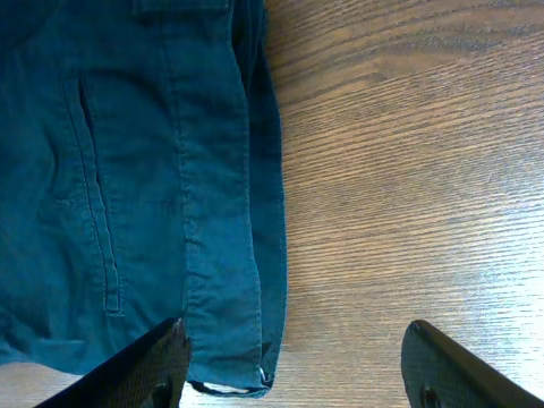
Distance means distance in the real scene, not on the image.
As the crow flies, point x=58, y=348 to point x=163, y=56 is 217 mm.
In this image, the depth of point x=295, y=186 is roughly 197 mm.
The distance from the camera to point x=263, y=119 comes out to 185 mm.
Of point x=58, y=348 and point x=163, y=56, the camera is closer to point x=163, y=56.
The 3D distance between point x=295, y=115 and point x=265, y=337 comes to 124 mm.
The image puts point x=254, y=32 at a depth of 177 mm.
